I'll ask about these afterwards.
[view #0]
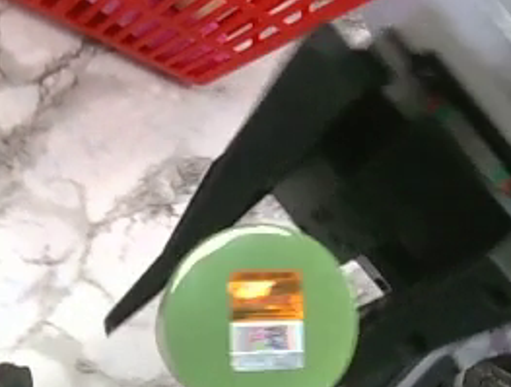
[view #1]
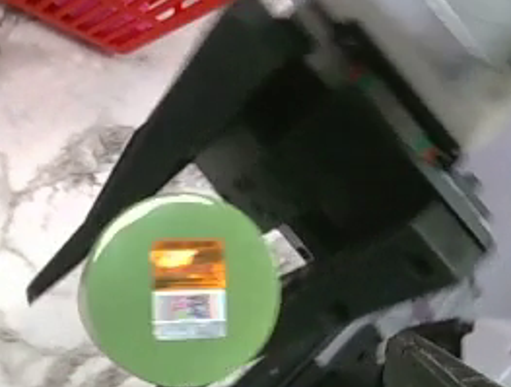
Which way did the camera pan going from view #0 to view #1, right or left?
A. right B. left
A
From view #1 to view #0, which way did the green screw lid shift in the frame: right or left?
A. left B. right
B
